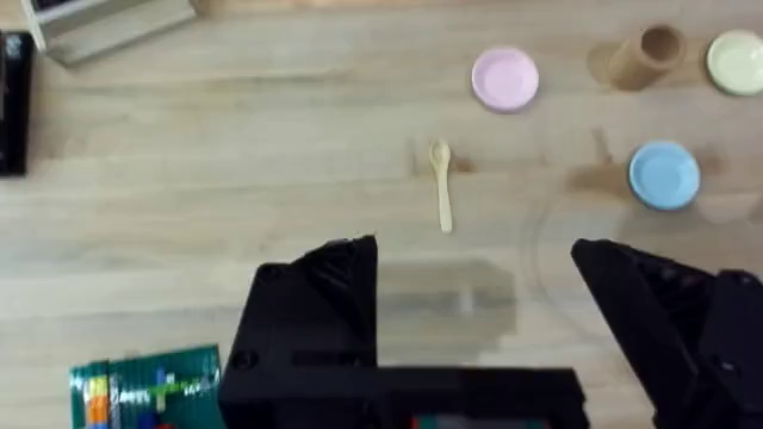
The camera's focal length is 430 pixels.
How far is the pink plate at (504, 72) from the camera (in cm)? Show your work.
Physical size ≈ 7.8 cm
Edges: (472, 79), (538, 79)
Size in pixels = 538 - 472 = 66 px
Distance = focal length × physical size / size in pixels = 430 × 7.8 / 66 = 50.8 cm
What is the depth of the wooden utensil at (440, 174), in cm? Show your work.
Physical size ≈ 10.9 cm
Edges: (439, 140), (442, 231)
Size in pixels = √((442 - 439)² + (231 - 140)²) = 91 px
Distance = focal length × physical size / size in pixels = 430 × 10.9 / 91 = 51.5 cm
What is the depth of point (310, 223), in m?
0.50
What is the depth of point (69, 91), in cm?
52.6
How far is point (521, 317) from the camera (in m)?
0.48
